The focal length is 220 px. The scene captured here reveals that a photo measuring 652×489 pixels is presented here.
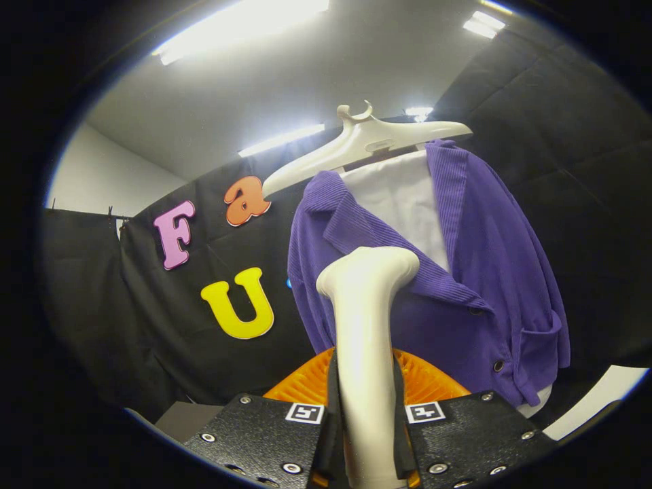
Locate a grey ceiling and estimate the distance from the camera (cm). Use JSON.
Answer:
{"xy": [331, 88], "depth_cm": 206.0}

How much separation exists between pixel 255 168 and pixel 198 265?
583 mm

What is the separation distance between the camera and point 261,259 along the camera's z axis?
0.899 meters

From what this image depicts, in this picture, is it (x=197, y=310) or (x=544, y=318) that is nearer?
(x=544, y=318)

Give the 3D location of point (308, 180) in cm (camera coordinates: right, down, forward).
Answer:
(-3.0, -11.5, 34.1)

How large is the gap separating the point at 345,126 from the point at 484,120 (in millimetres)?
681

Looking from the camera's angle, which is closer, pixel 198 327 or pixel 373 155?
pixel 373 155

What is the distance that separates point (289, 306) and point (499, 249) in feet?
2.534

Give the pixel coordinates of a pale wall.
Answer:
(94,179)

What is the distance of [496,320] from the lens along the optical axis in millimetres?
214

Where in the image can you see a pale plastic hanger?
(365, 144)

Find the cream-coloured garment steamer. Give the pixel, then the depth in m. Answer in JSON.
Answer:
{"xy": [365, 352], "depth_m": 0.103}

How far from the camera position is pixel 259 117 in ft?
7.296

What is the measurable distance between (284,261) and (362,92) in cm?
278.9

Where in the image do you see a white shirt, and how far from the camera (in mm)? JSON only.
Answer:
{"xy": [403, 204], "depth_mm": 289}

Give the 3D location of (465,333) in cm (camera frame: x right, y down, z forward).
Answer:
(17.8, 13.4, 22.6)

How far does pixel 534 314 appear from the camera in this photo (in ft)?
0.681

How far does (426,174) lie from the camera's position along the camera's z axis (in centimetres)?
28.6

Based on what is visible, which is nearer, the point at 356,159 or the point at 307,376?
the point at 307,376

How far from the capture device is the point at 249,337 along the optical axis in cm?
81.9

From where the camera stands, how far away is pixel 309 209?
29.4 centimetres

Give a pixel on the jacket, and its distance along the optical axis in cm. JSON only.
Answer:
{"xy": [467, 272], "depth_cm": 24.3}

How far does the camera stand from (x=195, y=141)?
2.044 metres
